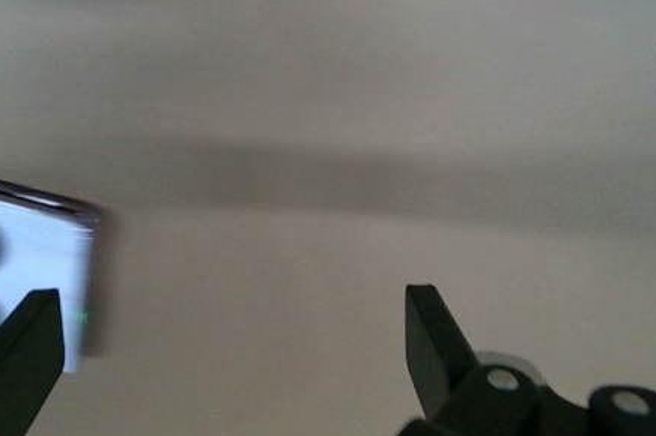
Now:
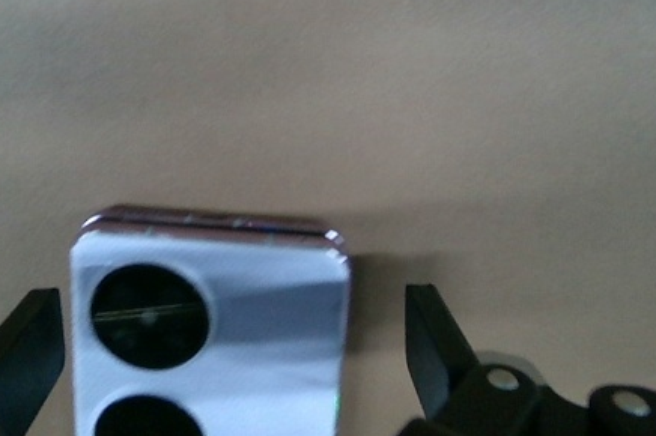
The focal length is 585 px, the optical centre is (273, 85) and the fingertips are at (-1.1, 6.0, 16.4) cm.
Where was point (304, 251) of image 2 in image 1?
[61, 221]
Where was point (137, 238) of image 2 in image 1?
out of view
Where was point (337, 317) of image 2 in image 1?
[76, 262]
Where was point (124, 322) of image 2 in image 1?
out of view
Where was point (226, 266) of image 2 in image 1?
[17, 221]
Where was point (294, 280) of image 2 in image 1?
[53, 236]
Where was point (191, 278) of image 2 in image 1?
out of view
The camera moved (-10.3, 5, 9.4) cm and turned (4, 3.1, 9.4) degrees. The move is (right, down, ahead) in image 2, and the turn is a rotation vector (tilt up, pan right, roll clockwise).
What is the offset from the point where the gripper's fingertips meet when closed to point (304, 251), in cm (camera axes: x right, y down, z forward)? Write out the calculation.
Same point in image 1: (61, 221)
Lens distortion: small
Without the rotation = (61, 221) rotated by (-4, -3.1, -9.4) degrees = (49, 305)
Disparity in x = 49 − 304 = -255 px
Pixels from centre = 49 − 273 = -224 px
Depth = (focal length × move right − pixels from centre × move ahead) / disparity = (585 × (-10.3) − (-224) × 9.4) / (-255) = (-6025.5 − (-2105.6)) / (-255) = -3919.9 / (-255) = 15.4 cm
Right of the camera = (x − centre x) × depth / focal length = (304 − 273) × 15.4 / 585 = 0.8 cm
Down from the camera = (y − centre y) × depth / focal length = (251 − 85) × 15.4 / 585 = 4.4 cm
Offset = (right, down, depth) − fingertips = (0.8, 4.4, 15.4) − (-1.1, 6.0, 16.4) = (1.9, -1.6, -1.0) cm
Between the fingers? maybe
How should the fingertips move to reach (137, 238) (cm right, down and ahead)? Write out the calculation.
Same point in image 1: out of view, so can't triangulate
Estimated depth ≈ 15.3 cm
Right of the camera = (x − centre x) × depth / focal length = (137 − 273) × 15.3 / 585 = -3.6 cm
Down from the camera = (y − centre y) × depth / focal length = (238 − 85) × 15.3 / 585 = 4.0 cm
Offset = (right, down, depth) − fingertips = (-3.6, 4.0, 15.3) − (-1.1, 6.0, 16.4) = (-2.5, -2.0, -1.1) cm
Between the fingers? no
